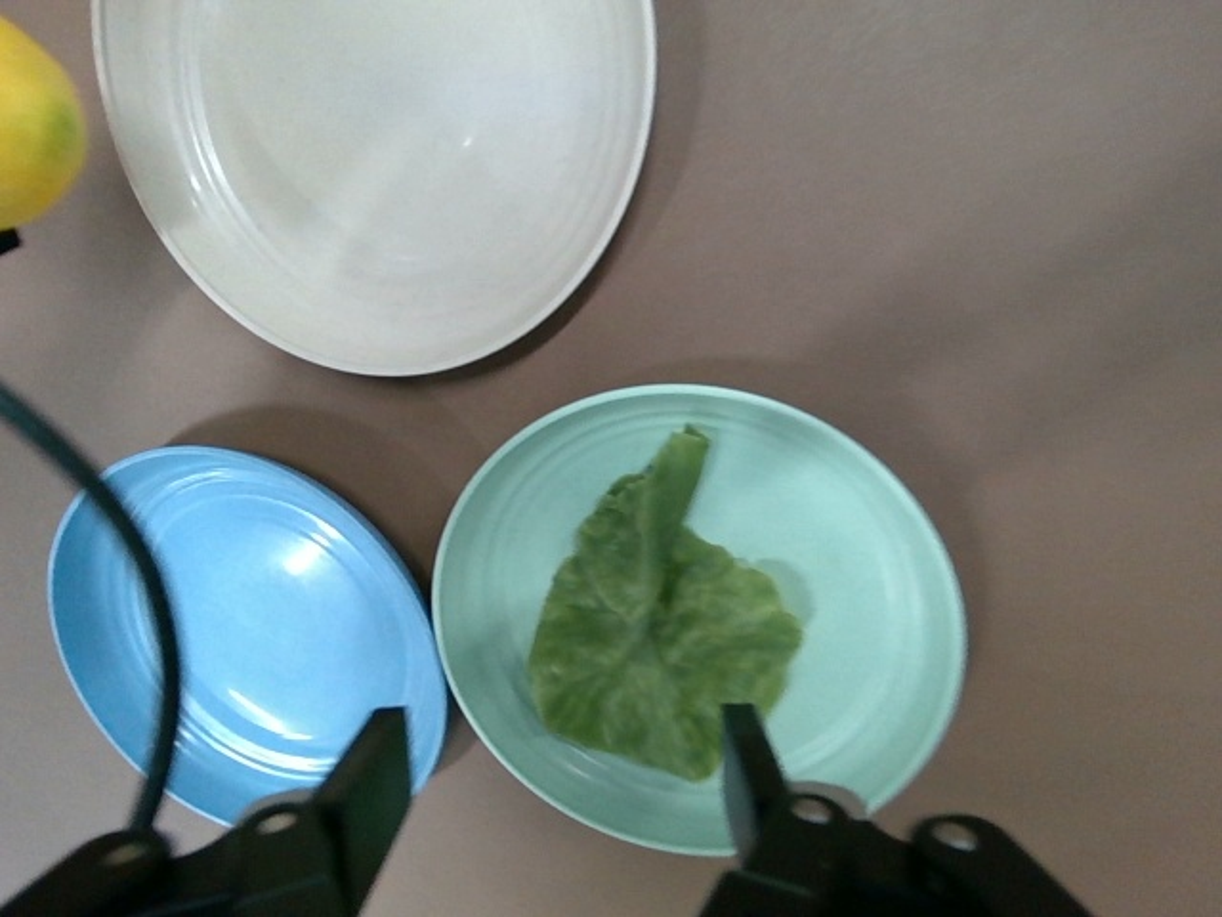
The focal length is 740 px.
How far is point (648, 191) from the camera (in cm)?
25.6
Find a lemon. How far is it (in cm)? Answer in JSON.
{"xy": [41, 106], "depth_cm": 25.1}
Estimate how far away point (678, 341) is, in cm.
27.0
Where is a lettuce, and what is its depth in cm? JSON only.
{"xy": [659, 631], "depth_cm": 28.9}
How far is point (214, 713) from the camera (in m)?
0.37
